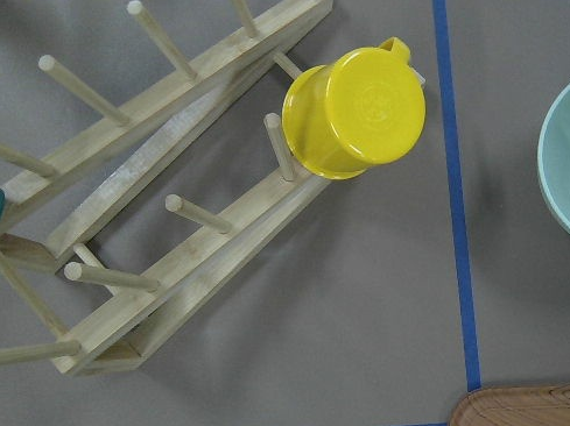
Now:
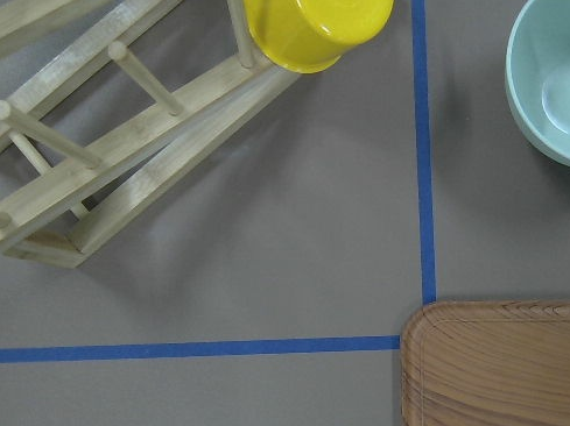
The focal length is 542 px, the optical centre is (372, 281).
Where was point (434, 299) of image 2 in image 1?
[478, 386]
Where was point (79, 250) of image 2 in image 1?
[140, 354]
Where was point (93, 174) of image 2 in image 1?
[153, 296]
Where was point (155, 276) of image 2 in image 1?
[210, 373]
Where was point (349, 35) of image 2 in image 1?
[381, 156]
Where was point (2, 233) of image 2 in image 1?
[74, 360]
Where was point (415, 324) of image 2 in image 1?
[461, 412]
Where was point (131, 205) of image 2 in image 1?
[185, 309]
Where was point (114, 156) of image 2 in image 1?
[171, 277]
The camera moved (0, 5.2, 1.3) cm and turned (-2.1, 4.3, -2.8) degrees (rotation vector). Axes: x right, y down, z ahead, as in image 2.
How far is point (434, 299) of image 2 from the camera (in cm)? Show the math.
In image 1: (478, 386)
Lens distortion: small
Without the rotation = (478, 386) rotated by (2.1, -4.3, 2.8) degrees = (431, 368)
Parallax in y = 368 - 299 = 69 px
Pixels from centre = 368 - 281 = 87 px
Depth = (focal length * move down - pixels from centre * move ahead) / parallax = (542 * 5.2 - 87 * 1.3) / 69 = (2818.4 - 113.1) / 69 = 2705.3 / 69 = 39.2 cm
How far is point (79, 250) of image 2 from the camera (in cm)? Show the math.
In image 1: (140, 354)
Lens distortion: small
Without the rotation = (140, 354) rotated by (2.1, -4.3, 2.8) degrees = (88, 323)
Parallax in y = 323 - 250 = 73 px
Pixels from centre = 323 - 281 = 42 px
Depth = (focal length * move down - pixels from centre * move ahead) / parallax = (542 * 5.2 - 42 * 1.3) / 73 = (2818.4 - 54.6) / 73 = 2763.8 / 73 = 37.9 cm
